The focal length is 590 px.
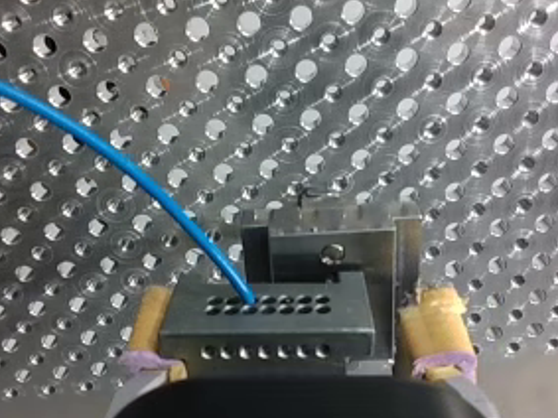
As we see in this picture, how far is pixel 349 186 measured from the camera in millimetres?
256

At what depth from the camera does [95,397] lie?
0.311 metres

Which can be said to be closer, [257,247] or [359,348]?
[359,348]

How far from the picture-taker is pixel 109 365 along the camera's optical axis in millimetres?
301

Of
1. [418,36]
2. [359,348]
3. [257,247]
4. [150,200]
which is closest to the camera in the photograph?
[359,348]

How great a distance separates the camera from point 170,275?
276 mm

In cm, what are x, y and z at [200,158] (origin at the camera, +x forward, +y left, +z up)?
(25.3, 3.3, 2.1)

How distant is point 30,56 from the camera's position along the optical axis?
0.235m

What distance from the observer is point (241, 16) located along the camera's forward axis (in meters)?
0.227

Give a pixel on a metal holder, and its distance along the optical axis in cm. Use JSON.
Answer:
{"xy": [332, 237], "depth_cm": 12.1}

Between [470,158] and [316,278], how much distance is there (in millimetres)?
149

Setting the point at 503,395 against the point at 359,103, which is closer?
the point at 359,103

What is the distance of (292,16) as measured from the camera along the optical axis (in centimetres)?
22.6

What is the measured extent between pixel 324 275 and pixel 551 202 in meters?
0.173

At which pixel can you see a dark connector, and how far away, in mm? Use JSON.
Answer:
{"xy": [269, 318], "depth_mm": 113}

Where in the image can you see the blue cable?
(73, 131)

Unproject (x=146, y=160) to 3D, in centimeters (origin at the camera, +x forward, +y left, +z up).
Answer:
(25.3, 5.6, 2.0)

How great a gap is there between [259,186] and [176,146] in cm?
3.9

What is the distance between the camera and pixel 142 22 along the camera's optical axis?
0.750ft

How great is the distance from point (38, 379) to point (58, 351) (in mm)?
22
